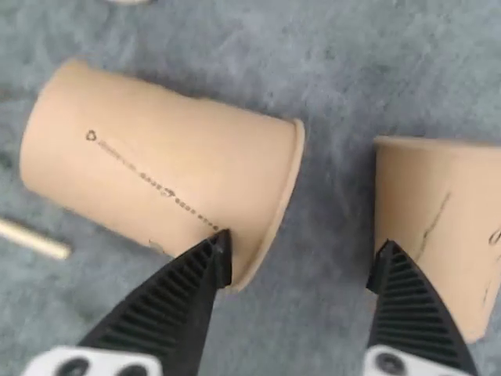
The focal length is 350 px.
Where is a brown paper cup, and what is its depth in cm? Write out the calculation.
Location: (162, 166)
Opposite edges: (33, 111), (283, 211)
Size in the image = sqrt((283 - 33)^2 + (211 - 111)^2) = 269 px
Actual size ≈ 9.1 cm
Depth = focal length * actual size / size in the image = 350 * 9.1 / 269 = 11.8 cm
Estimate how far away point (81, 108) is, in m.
0.12
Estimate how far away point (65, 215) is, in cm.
16.5
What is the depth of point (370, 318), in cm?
20.9
